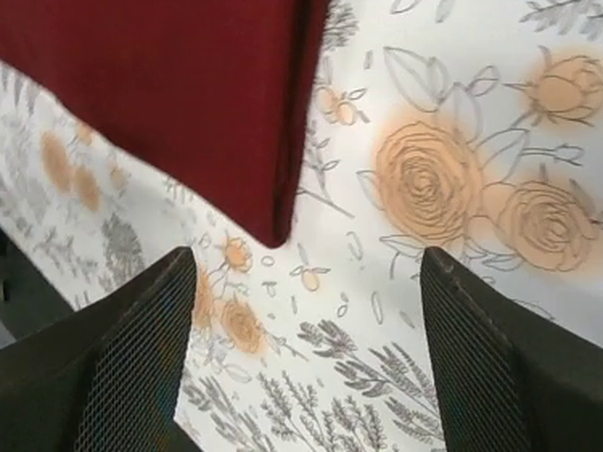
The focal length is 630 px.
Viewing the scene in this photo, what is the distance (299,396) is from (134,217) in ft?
0.452

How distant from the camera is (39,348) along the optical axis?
8.9cm

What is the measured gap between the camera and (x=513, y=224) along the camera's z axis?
0.185 m

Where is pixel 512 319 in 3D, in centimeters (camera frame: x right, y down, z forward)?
(3.3, 1.5, 10.0)

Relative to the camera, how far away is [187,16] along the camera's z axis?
0.239 meters

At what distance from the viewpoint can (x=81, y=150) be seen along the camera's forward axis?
37.7cm

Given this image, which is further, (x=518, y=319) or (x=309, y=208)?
(x=309, y=208)

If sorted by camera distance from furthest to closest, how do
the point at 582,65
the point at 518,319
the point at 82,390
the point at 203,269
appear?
the point at 203,269 → the point at 582,65 → the point at 518,319 → the point at 82,390

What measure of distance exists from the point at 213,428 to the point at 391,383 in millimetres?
156

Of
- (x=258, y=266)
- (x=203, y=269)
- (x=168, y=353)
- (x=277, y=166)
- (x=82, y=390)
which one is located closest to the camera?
(x=82, y=390)

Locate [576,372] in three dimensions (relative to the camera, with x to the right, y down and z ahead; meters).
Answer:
(0.034, 0.018, 0.078)

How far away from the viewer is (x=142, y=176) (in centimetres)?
33.4

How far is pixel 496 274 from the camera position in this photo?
19.5 cm

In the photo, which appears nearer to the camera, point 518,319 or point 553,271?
point 518,319

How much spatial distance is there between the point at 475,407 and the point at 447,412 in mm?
21

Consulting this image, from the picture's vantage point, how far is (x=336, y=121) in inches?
8.71

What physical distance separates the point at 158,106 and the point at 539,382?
0.230m

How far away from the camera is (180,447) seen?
407mm

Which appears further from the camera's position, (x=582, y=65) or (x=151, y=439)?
(x=582, y=65)

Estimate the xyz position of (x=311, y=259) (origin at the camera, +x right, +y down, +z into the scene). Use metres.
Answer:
(0.004, 0.013, 0.256)

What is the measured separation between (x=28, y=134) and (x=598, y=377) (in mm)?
425

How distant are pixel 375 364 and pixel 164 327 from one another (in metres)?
0.144

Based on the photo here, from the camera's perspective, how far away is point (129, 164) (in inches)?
13.39
